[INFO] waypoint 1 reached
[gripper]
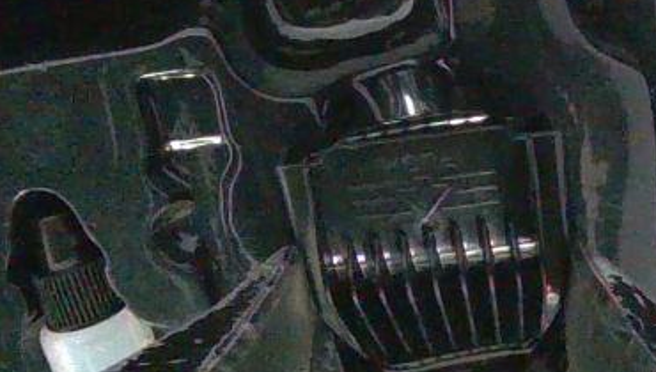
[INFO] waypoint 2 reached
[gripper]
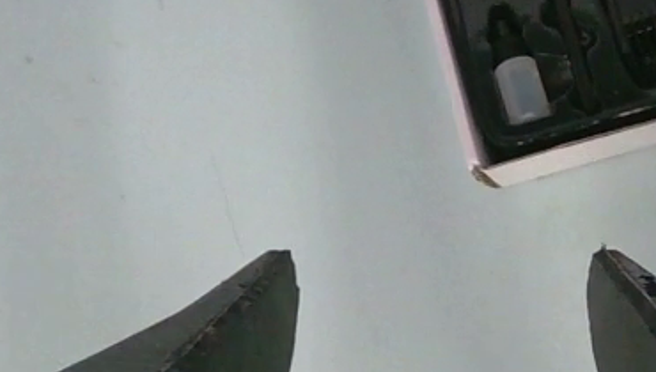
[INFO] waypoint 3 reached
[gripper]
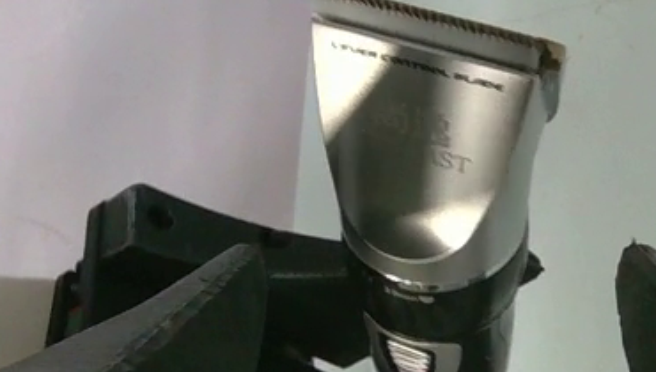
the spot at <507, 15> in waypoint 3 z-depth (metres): 0.491
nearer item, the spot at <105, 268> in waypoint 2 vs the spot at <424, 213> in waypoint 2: spot at <424, 213> in waypoint 2
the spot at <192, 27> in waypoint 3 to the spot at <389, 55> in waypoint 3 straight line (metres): 0.662
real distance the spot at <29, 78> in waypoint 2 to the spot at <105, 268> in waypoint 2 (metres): 0.145
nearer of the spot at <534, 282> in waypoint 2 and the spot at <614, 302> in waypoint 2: spot at <614, 302> in waypoint 2
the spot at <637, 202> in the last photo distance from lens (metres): 0.393
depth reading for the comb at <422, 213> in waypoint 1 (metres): 0.149
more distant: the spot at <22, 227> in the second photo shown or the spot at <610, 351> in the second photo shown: spot at <22, 227> in the second photo shown
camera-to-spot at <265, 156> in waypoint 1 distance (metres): 0.149
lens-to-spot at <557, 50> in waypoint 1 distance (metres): 0.140
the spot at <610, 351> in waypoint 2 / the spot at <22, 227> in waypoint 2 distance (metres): 0.469
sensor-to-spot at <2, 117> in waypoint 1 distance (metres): 0.146
